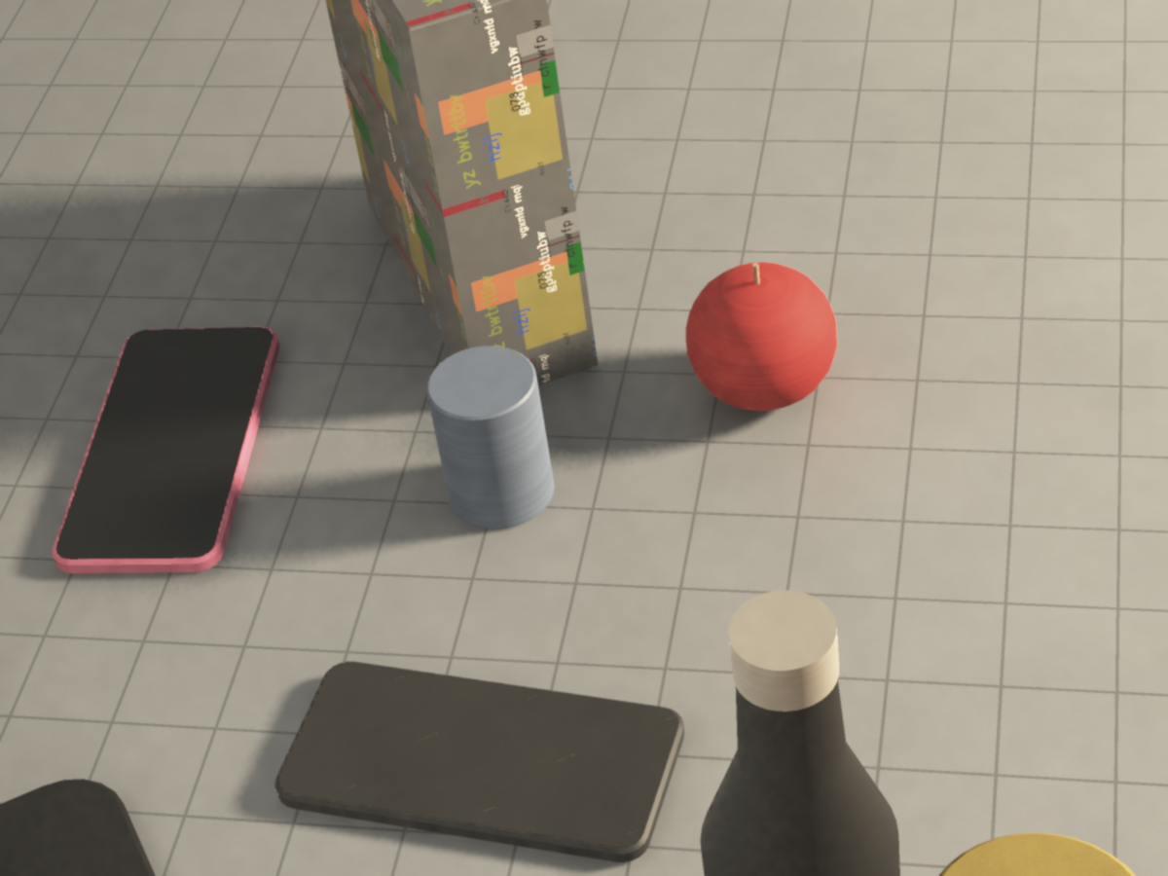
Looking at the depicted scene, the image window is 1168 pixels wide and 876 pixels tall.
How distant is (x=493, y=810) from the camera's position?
36.50 inches

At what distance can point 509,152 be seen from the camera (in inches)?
40.42

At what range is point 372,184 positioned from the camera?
47.08 inches

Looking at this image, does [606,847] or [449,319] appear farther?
[449,319]

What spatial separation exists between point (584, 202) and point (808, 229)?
0.114m

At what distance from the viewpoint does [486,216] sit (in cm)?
104.3

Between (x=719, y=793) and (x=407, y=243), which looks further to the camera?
(x=407, y=243)

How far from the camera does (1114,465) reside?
103.7 cm

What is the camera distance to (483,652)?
0.998 meters

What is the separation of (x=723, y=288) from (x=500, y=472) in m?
0.128

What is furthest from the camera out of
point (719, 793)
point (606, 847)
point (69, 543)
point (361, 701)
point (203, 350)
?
point (203, 350)

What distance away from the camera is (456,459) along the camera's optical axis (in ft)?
3.366

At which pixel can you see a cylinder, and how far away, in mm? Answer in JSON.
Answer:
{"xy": [491, 436], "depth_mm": 1012}

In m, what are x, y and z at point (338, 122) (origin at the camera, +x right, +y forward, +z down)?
(-0.129, 1.285, -0.166)

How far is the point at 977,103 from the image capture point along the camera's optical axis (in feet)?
4.053

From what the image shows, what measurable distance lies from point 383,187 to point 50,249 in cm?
18.7

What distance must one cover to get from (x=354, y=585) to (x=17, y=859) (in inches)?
7.28

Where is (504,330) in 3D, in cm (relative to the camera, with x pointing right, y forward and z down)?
(-3.5, 108.6, -4.8)
